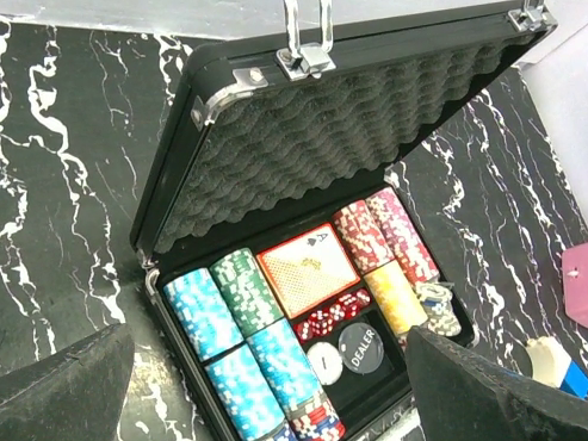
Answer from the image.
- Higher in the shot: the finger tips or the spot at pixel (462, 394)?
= the finger tips
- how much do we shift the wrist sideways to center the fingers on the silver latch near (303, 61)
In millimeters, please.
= right: 14
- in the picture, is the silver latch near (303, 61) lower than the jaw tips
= no
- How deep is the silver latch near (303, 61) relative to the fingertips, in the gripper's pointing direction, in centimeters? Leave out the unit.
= 12.3
